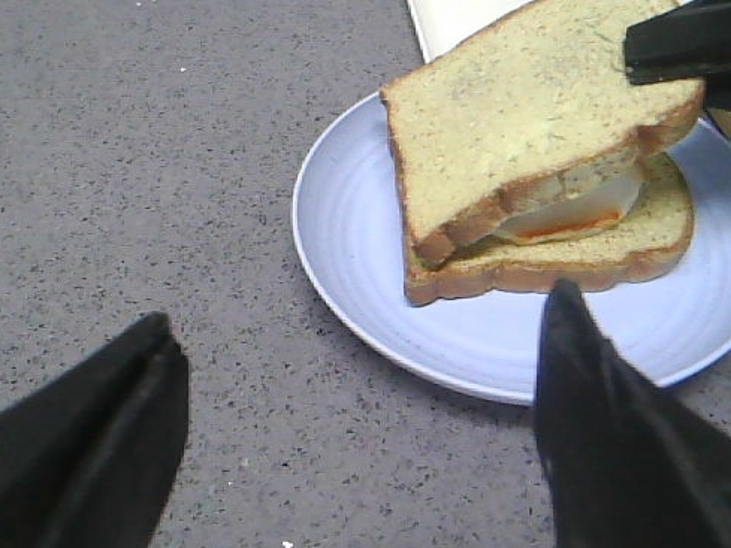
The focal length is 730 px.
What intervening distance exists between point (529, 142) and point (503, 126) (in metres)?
0.017

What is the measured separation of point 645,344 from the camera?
1.068ft

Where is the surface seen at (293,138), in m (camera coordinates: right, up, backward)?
(-0.043, 0.082, -0.437)

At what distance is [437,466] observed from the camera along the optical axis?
29.8cm

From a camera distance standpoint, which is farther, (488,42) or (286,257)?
(286,257)

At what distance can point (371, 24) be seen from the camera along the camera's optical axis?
0.515 metres

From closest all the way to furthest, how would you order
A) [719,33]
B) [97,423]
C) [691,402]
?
[97,423], [719,33], [691,402]

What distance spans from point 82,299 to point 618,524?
32.1 centimetres

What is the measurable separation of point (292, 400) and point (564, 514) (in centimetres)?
22.5

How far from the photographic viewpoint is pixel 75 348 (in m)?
0.344

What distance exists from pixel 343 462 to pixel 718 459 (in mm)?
235

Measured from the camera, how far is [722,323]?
31.3 cm

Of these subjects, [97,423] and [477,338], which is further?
[477,338]

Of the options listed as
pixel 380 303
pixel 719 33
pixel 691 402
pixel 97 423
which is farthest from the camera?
pixel 380 303

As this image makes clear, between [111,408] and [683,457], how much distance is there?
64 mm

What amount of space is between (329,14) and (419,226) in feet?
0.893

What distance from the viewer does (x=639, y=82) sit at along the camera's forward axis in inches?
11.74

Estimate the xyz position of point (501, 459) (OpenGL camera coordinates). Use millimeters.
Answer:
(54, -73, -298)

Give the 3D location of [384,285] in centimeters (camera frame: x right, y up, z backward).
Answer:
(0.9, -0.6, -35.4)

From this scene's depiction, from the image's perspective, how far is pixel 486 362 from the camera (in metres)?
0.322

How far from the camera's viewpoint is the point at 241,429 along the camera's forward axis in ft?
1.027

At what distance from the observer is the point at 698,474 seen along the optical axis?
0.075 m

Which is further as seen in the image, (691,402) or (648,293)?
(648,293)
